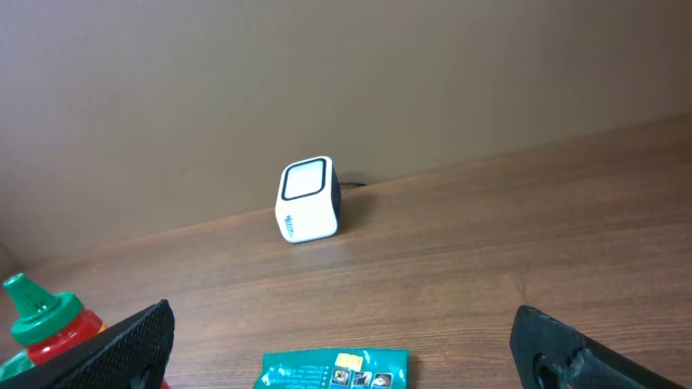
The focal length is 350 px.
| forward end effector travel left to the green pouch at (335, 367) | 5.0 in |
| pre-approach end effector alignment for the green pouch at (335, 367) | left: 0.2 in / down: 6.9 in |
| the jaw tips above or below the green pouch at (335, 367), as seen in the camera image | above |
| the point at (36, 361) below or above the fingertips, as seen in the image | below |
